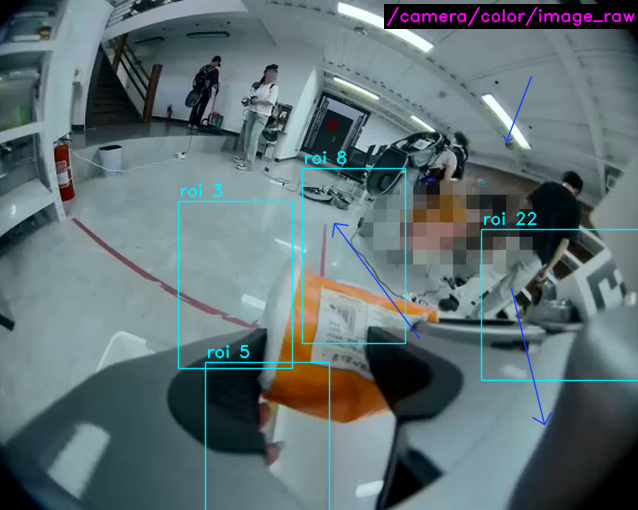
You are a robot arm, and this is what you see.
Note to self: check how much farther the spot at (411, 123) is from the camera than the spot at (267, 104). 2.07 m
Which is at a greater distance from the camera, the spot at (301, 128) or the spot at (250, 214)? The spot at (301, 128)
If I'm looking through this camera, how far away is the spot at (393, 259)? 1.69 m
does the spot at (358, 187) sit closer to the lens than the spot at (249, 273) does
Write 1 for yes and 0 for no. 0
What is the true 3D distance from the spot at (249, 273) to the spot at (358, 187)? 3.50 m
